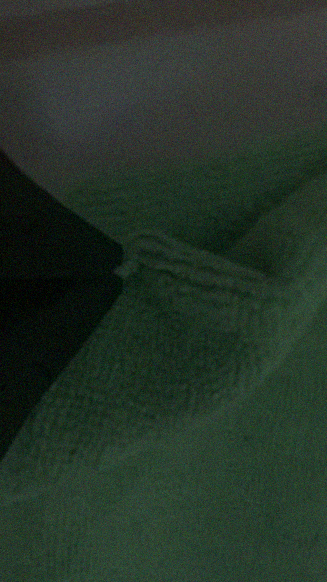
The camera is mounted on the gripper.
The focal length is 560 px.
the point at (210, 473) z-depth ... 15.7 centimetres
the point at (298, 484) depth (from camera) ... 16.0 centimetres
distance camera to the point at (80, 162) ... 13.3 centimetres
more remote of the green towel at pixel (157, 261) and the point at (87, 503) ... the point at (87, 503)
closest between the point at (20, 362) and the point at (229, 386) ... the point at (20, 362)
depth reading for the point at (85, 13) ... 11.9 centimetres
